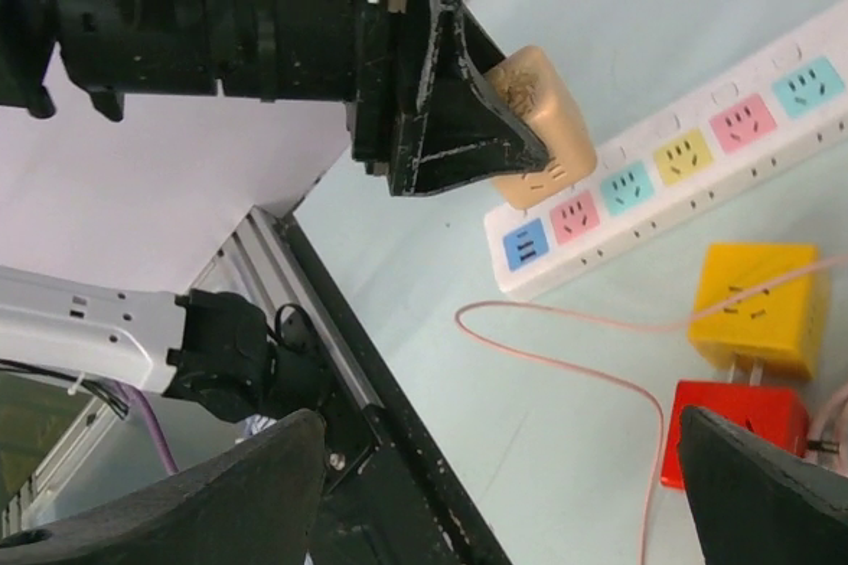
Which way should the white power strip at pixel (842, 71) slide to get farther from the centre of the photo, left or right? Right.
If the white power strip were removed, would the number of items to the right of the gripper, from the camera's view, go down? Yes.
